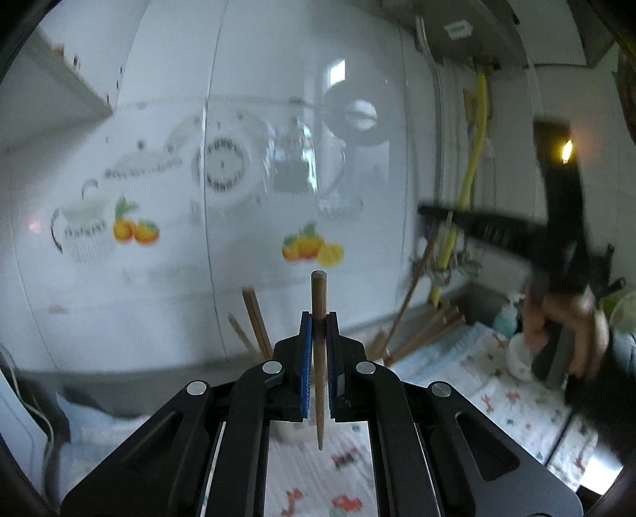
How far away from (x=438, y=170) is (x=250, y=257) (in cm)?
34.4

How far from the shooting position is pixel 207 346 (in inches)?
12.26

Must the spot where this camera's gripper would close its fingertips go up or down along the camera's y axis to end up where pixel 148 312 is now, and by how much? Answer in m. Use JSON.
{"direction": "down", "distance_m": 0.038}

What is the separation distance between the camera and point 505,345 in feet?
1.378

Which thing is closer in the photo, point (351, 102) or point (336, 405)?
point (336, 405)

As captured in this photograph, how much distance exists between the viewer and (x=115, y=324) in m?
0.237

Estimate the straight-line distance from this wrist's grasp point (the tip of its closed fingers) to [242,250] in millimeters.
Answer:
205

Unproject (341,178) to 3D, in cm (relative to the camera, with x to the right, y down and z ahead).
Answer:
(3.0, -11.4, 34.4)

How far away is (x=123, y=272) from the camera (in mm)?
232

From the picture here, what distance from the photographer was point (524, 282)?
47.1cm

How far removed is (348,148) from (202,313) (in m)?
0.313

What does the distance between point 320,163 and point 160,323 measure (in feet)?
1.025

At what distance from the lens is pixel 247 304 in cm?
27.2

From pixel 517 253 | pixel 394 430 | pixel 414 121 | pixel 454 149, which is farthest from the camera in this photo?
pixel 454 149

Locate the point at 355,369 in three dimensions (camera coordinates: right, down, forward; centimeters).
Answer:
(1.2, 3.9, 7.9)

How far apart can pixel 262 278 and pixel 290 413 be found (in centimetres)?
27.2

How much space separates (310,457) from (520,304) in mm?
573

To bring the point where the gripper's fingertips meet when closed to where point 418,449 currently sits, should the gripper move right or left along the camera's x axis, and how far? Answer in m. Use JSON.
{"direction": "right", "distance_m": 0.024}

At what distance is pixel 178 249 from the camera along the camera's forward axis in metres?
0.264

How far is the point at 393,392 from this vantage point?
6.5cm

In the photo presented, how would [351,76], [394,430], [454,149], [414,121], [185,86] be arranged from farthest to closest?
[454,149]
[414,121]
[351,76]
[185,86]
[394,430]

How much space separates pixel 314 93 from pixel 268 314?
0.324 meters

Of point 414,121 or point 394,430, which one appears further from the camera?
point 414,121

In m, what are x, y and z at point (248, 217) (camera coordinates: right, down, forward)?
(-0.090, -0.050, 0.297)

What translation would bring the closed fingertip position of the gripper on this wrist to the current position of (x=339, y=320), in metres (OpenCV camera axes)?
(0.033, 0.074, 0.283)

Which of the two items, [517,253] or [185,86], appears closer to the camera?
[517,253]

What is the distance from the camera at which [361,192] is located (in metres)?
0.366
